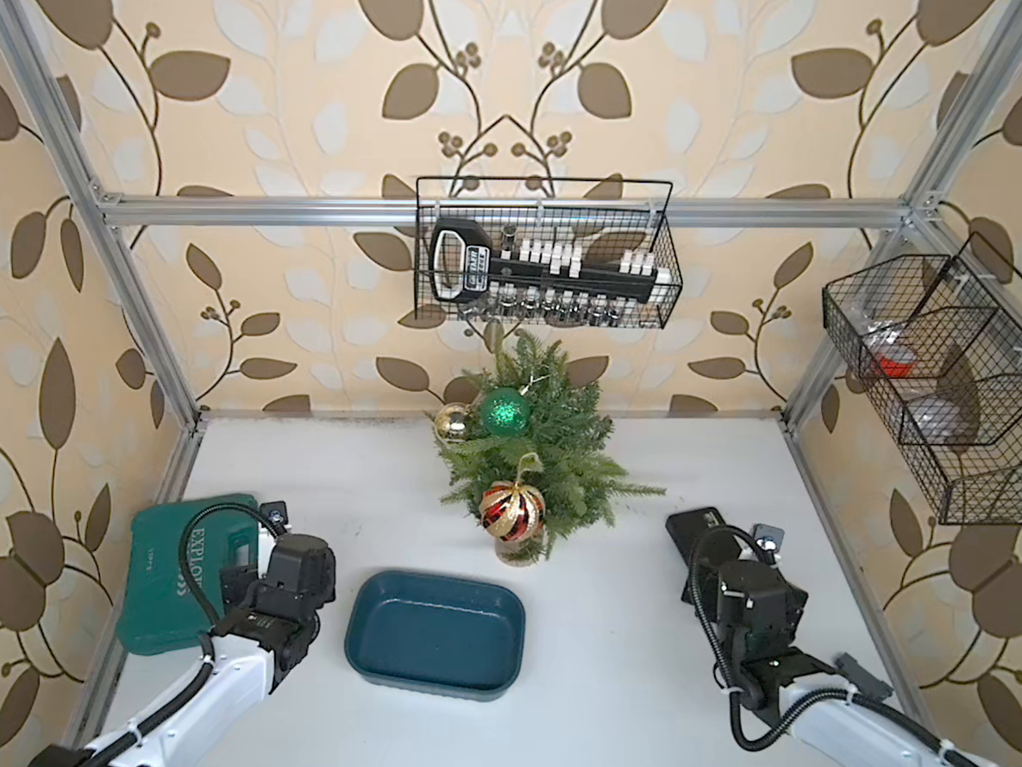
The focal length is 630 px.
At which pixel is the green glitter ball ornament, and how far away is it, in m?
(506, 411), 0.718 m
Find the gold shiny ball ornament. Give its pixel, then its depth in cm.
(454, 423), 79.9 cm
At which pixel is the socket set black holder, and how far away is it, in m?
(463, 266), 0.868 m
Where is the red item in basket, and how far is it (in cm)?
(894, 361), 82.7 cm
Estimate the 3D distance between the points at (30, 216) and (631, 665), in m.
1.019
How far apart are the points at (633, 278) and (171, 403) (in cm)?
87.2
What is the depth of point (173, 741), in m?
0.474
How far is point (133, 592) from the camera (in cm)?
100.0
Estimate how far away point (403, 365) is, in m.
1.184
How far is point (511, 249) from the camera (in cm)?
84.0
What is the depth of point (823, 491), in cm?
117.9
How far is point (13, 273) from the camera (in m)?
0.793
